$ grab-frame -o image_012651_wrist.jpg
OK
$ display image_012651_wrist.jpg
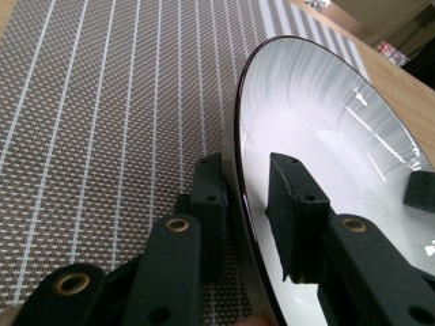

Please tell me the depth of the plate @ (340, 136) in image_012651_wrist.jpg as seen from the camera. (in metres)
roughly 0.190 m
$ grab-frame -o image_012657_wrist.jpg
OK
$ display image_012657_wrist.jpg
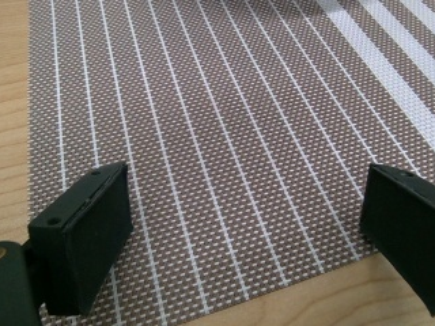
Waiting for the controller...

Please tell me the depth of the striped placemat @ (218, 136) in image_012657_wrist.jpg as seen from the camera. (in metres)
roughly 0.120 m
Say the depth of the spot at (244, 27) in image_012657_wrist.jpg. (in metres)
roughly 0.152 m
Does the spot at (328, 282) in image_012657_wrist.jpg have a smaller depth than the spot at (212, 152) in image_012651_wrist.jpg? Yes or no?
yes
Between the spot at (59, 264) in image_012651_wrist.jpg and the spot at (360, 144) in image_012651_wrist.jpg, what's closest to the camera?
the spot at (59, 264) in image_012651_wrist.jpg
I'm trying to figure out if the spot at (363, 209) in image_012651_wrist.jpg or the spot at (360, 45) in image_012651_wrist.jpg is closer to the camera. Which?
the spot at (363, 209) in image_012651_wrist.jpg
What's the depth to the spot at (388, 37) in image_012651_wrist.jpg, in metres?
roughly 1.635 m
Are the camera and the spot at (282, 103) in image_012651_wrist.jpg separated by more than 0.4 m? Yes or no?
no
